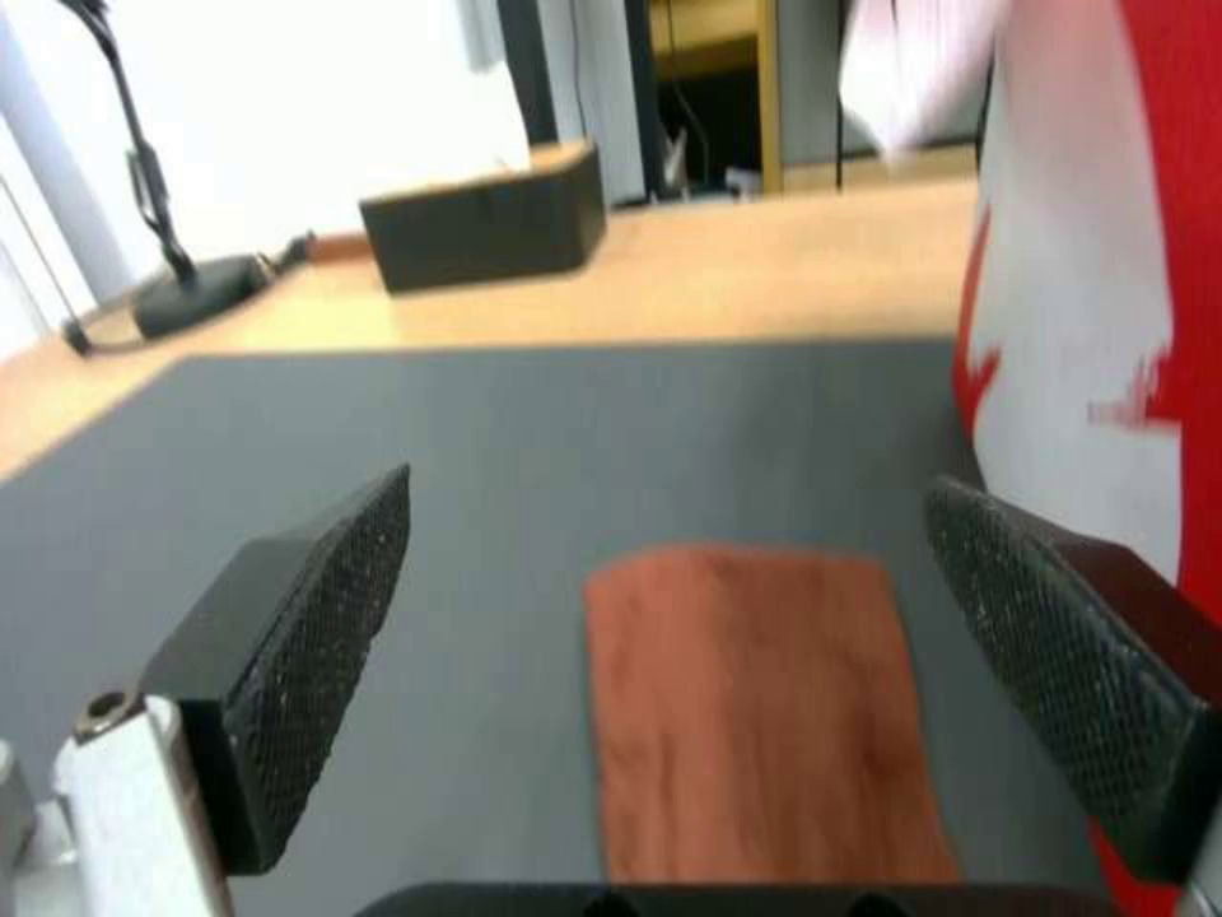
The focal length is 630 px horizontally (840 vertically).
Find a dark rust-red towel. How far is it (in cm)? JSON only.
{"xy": [761, 749], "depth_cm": 19.7}
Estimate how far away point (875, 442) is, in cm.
34.3
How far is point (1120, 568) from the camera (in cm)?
8.8
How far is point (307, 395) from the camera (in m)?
0.537
